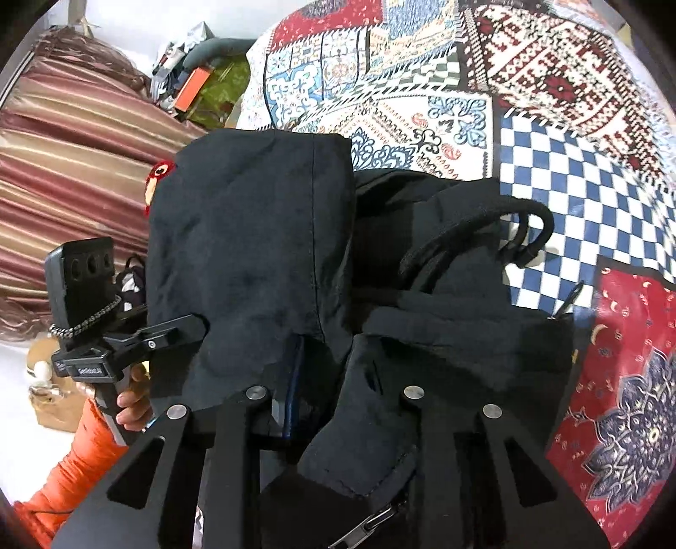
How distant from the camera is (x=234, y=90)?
1.08 m

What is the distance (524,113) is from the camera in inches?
4.84

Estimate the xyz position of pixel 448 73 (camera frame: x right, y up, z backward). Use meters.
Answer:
(0.103, 0.179, -0.156)

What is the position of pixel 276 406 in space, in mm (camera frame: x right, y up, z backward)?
(-17, -40, -74)

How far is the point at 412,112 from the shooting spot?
0.574 feet

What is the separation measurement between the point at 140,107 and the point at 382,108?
1.33 m

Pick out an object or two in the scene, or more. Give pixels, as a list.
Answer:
- patchwork-printed bedspread (549, 139)
- large black fabric garment (254, 237)
- orange sleeve (76, 469)

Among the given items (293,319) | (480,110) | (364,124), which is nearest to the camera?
(293,319)

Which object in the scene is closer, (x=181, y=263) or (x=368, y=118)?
(x=181, y=263)

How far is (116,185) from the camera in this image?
836 millimetres

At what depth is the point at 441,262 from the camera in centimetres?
13.2

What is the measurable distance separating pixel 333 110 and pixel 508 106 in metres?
0.17

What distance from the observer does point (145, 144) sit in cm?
90.5

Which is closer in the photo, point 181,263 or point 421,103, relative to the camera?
point 181,263

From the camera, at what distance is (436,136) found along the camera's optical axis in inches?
6.51

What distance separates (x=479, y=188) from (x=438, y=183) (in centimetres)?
2.9

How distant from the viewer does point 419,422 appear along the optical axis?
0.06 metres

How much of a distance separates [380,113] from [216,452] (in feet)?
0.81
